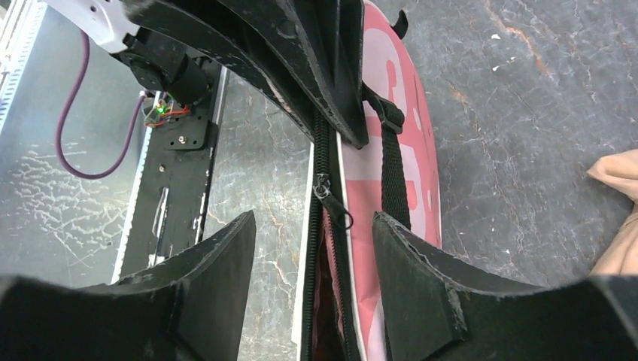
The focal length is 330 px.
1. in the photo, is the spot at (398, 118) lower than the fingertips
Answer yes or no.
no
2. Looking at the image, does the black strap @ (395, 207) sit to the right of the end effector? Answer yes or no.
yes
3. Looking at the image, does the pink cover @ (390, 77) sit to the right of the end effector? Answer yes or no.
yes
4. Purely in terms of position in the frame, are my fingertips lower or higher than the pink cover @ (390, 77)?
lower
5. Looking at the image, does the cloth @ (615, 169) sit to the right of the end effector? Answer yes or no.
yes
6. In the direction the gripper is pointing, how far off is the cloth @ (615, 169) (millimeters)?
about 130 millimeters
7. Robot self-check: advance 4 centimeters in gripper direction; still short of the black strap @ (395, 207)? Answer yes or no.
no
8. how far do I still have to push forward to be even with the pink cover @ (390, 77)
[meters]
about 0.141 meters
